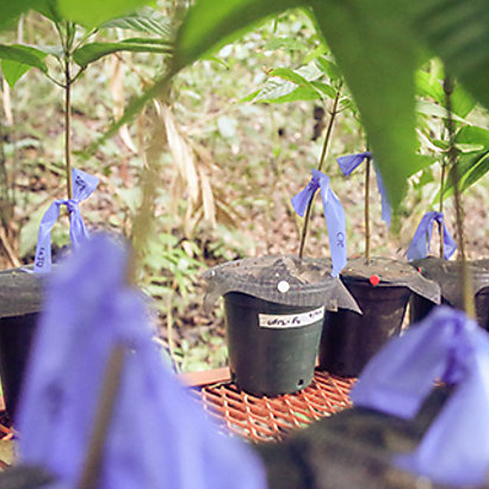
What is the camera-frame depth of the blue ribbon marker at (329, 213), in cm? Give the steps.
Edges: (314, 169), (336, 276)
Actual size parallel to the image plane ≈ 17.2 cm
Apparent size = √((336 - 314)² + (276 - 169)²) = 109 px
Focal length ≈ 550 px
Depth = focal length · actual size / apparent size = 550 · 17.2 / 109 = 86.8 cm
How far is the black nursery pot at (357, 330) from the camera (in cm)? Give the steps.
Edges: (382, 280), (352, 377)
Actual size parallel to the image plane ≈ 18.3 cm
Apparent size = √((382 - 352)² + (377 - 280)²) = 102 px
Depth = focal length · actual size / apparent size = 550 · 18.3 / 102 = 98.7 cm
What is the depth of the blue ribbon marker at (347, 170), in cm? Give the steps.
Edges: (357, 153), (388, 224)
Actual size parallel to the image plane ≈ 13.3 cm
Apparent size = √((388 - 357)² + (224 - 153)²) = 77 px
Depth = focal length · actual size / apparent size = 550 · 13.3 / 77 = 95.0 cm
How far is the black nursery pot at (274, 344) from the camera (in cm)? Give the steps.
Edges: (256, 297), (256, 396)
Actual size parallel to the image plane ≈ 15.9 cm
Apparent size = 396 - 297 = 99 px
Depth = focal length · actual size / apparent size = 550 · 15.9 / 99 = 88.3 cm
